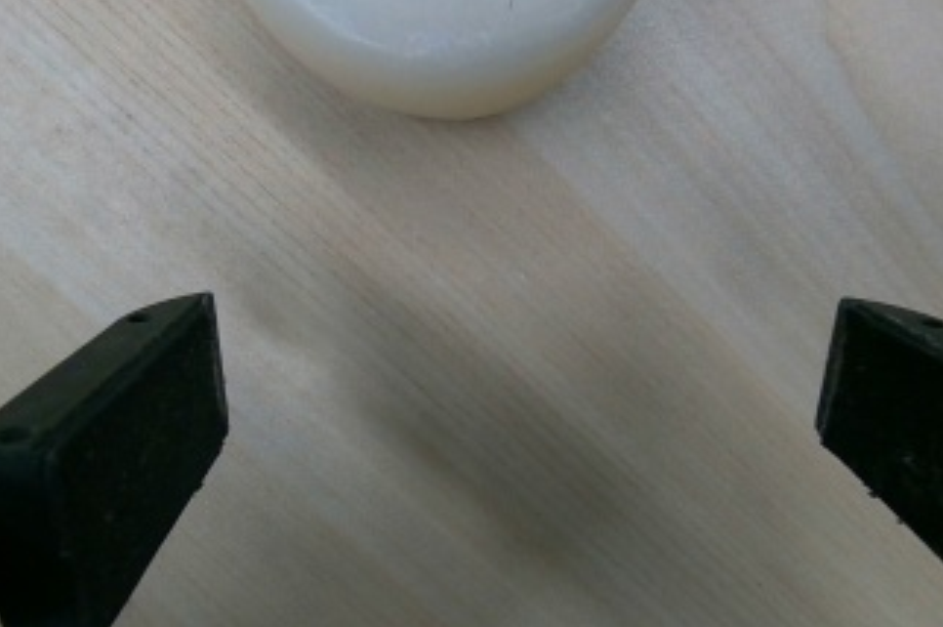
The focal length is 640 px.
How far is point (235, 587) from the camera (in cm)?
13.2
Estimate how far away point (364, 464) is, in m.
0.13
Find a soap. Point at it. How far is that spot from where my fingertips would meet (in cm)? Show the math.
Where the fingertips would meet: pixel (512, 315), depth ≈ 11.2 cm
Soap: pixel (443, 7), depth ≈ 7.8 cm
Forward = object depth - fingertip depth = 7.8 - 11.2 = -3.4 cm
Right of the fingertips ≈ -1.1 cm
Down from the fingertips ≈ -4.0 cm
Total distance = √(forward² + right² + down²) = √((-3.4)² + (-1.1)² + (-4.0)²) = 5.4 cm
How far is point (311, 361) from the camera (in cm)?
12.5
